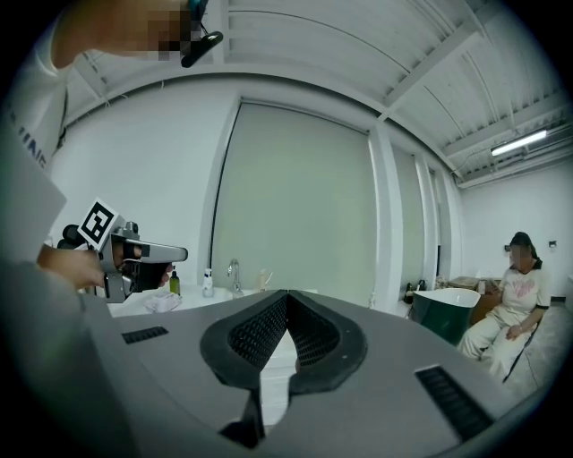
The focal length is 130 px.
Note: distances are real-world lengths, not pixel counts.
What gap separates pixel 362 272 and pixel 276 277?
857mm

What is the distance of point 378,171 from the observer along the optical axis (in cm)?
133.4

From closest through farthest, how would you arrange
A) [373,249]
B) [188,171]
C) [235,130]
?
[188,171]
[235,130]
[373,249]

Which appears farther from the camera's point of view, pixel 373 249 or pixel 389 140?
pixel 389 140

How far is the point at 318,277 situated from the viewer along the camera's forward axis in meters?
1.112

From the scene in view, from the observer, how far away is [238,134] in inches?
43.07

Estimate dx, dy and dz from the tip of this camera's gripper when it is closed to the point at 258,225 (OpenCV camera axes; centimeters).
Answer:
(-22.7, -5.7, 94.6)

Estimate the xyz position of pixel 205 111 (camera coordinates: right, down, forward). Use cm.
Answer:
(-73.7, -103.1, 87.5)

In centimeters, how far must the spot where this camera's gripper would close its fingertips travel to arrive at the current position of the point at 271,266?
97.9

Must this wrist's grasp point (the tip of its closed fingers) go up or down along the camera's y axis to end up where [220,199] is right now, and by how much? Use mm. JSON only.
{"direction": "up", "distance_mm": 267}

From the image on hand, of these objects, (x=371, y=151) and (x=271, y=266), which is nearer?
(x=271, y=266)

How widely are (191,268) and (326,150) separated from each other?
1.572 m

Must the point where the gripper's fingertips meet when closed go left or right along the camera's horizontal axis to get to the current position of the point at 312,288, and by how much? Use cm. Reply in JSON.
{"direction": "right", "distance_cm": 22.3}

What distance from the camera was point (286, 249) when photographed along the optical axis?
108.0 cm

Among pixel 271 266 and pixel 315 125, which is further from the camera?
pixel 315 125

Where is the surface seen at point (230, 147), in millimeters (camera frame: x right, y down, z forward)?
(-519, -719, 1067)

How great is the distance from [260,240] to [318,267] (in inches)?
21.43

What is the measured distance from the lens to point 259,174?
109.5cm

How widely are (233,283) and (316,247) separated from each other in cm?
73.9

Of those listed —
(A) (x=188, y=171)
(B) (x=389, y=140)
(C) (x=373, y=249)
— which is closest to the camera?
(A) (x=188, y=171)

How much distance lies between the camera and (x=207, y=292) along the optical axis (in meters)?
0.675

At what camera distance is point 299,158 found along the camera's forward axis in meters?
1.190

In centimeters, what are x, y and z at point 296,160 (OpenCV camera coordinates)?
(8.3, -61.4, 118.2)

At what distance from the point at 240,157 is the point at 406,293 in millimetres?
2404

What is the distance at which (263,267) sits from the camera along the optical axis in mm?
1028

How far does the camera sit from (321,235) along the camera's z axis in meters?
1.156

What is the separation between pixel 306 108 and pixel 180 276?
2.007m
